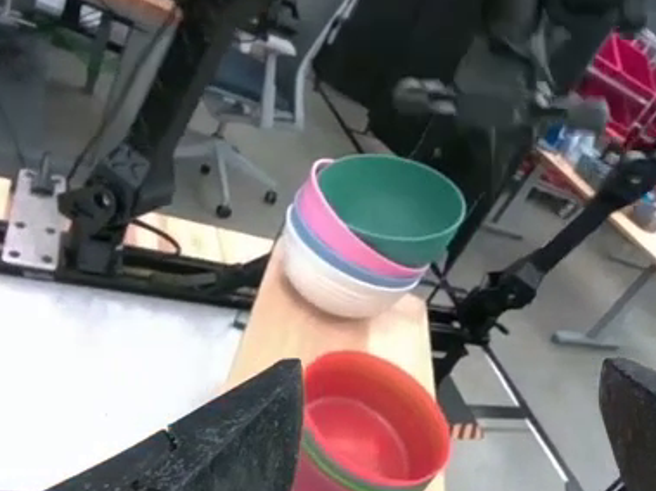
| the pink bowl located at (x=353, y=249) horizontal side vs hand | Left. |
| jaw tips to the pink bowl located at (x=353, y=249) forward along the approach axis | 15.6 in. |
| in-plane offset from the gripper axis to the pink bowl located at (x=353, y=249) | 2.2 in to the left, 3.4 in down. |
